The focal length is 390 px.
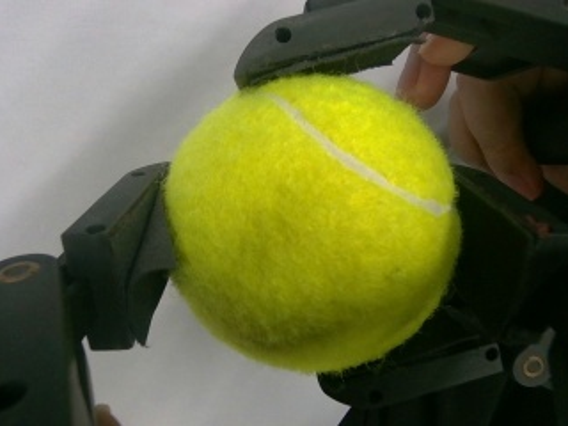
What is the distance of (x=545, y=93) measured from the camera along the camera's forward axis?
0.130 m

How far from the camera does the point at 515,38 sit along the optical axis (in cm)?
8.5

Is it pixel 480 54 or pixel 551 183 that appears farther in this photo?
pixel 551 183

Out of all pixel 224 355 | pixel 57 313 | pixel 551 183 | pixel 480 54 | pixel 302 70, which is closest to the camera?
pixel 57 313

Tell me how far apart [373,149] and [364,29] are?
0.028 metres

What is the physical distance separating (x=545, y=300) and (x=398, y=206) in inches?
1.35

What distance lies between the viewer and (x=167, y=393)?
168mm

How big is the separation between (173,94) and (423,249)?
13.0cm

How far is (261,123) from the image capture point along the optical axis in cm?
7.6

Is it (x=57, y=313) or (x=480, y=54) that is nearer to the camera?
(x=57, y=313)

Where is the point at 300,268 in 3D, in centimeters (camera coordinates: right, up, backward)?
(0.3, -1.0, -6.8)

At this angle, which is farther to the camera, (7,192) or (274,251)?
(7,192)

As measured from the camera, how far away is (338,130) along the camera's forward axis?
72mm

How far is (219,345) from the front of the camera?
0.571 feet

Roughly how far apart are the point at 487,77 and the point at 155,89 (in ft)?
0.405

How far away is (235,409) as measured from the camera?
0.583 feet

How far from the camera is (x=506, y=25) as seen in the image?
3.30 inches

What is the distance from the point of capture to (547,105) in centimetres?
13.0

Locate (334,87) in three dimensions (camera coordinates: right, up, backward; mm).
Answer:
(10, 26, -78)

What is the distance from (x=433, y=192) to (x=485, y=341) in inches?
1.70

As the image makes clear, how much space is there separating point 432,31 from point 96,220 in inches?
3.33

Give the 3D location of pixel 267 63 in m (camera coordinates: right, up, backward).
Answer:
(-0.003, 0.031, -0.080)

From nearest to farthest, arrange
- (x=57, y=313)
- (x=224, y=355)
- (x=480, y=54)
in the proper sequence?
(x=57, y=313)
(x=480, y=54)
(x=224, y=355)
